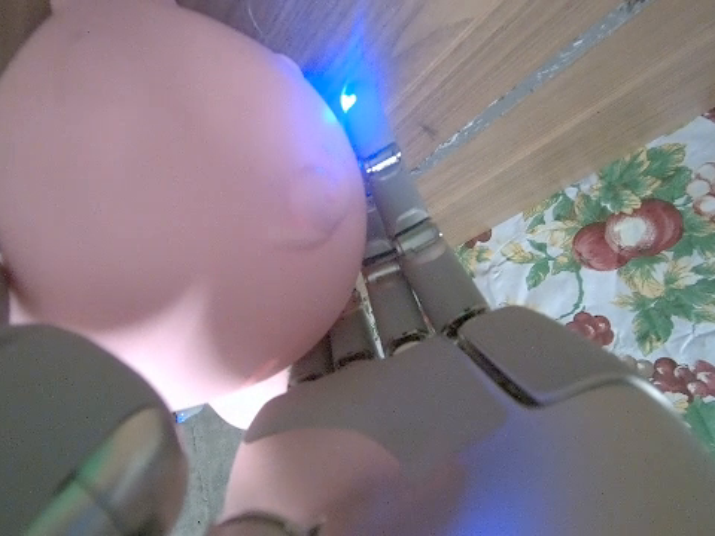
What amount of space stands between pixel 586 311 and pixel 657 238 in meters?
0.10

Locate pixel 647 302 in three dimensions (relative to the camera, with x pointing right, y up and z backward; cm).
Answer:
(31.7, -3.6, -38.0)

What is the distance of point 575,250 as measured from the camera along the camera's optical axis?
0.43 meters

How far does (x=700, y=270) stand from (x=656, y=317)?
58mm

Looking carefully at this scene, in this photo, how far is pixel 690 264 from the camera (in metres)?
0.36

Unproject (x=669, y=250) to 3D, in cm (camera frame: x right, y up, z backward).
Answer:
(33.3, 1.6, -37.3)

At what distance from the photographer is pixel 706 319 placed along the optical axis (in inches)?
13.73

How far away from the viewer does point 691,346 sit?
1.161 feet

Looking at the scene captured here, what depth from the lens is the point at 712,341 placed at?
345 mm

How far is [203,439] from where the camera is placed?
78.7 cm

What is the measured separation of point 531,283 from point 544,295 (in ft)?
0.07

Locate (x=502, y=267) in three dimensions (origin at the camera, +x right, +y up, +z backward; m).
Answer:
(0.180, 0.000, -0.424)

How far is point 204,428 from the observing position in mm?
806

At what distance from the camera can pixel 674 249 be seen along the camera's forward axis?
37.1 cm

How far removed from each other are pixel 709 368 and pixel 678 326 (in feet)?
0.14

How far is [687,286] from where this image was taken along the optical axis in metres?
0.36

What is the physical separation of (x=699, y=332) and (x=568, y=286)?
0.12 meters
